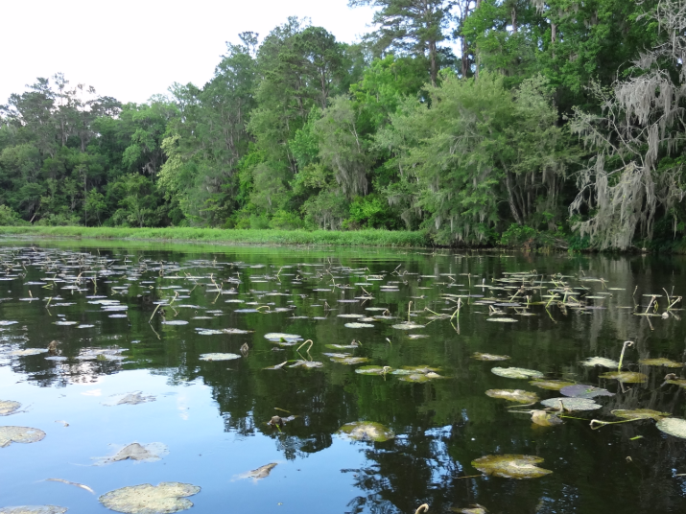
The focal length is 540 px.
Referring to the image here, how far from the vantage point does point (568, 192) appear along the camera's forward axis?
1164 inches

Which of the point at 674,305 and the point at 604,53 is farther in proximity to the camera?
the point at 604,53

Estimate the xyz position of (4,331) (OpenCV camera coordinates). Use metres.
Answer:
(-3.78, 0.83, 6.11)

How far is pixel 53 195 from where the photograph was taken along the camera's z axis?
62.4 metres

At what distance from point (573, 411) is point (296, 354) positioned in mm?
2493

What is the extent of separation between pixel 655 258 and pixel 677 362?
1909cm

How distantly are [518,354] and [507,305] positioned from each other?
3.03 m

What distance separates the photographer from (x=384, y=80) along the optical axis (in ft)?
131

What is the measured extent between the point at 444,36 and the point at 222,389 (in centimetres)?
4037

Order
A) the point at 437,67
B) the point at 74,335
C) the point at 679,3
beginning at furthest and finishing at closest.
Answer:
1. the point at 437,67
2. the point at 679,3
3. the point at 74,335

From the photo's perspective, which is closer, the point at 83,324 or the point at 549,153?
the point at 83,324

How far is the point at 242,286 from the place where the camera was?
10645 millimetres

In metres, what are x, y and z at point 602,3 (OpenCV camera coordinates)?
(12.19, -11.94, 25.37)

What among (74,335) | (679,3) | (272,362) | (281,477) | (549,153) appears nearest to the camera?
(281,477)

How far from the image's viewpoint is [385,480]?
2.65 m

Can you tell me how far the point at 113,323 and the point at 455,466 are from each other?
201 inches

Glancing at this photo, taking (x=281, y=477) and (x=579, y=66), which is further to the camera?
(x=579, y=66)

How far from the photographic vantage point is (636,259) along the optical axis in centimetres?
2100

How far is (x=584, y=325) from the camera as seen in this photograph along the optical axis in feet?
22.4

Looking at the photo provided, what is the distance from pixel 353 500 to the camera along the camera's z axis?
2.48 m

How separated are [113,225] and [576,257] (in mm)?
53999

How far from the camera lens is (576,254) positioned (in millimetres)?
24594

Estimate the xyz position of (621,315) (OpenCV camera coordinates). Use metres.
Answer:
(3.94, 0.82, 7.64)
